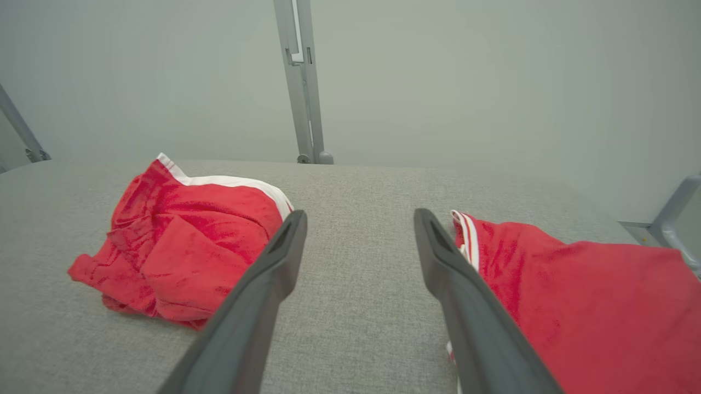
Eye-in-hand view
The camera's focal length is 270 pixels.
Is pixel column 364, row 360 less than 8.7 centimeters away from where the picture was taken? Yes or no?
no
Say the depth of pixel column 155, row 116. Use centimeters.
64.3 centimeters
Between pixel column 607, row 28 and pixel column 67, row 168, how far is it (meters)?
0.965 meters
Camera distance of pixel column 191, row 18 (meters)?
0.505 meters
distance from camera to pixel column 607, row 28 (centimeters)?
44.1 centimeters
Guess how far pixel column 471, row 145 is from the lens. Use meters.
0.592 meters
